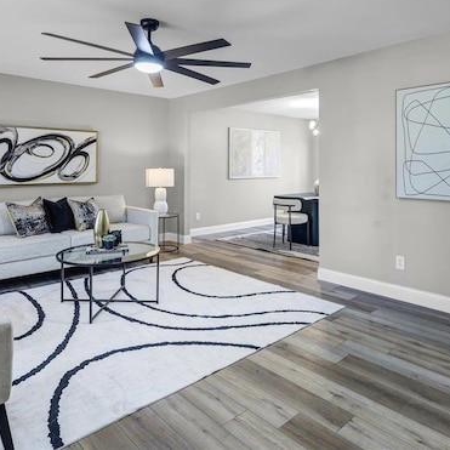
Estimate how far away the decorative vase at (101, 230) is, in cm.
354.5
